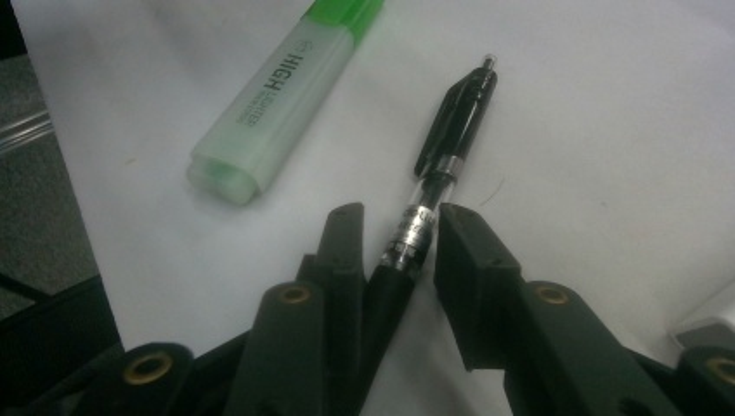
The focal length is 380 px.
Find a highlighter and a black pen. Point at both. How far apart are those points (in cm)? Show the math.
Highlighter: pixel (241, 151), depth ~ 11.5 cm
Black pen: pixel (444, 151), depth ~ 12.3 cm
Difference in the image plane ~ 6.3 cm
Depth difference = 12.3 - 11.5 = 0.8 cm
Total distance = sqrt(difference in the image plane**2 + depth difference**2) = sqrt(6.3**2 + 0.8**2) = 6.4 cm
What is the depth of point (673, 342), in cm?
10.1
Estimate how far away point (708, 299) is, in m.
0.106
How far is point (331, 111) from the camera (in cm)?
14.1
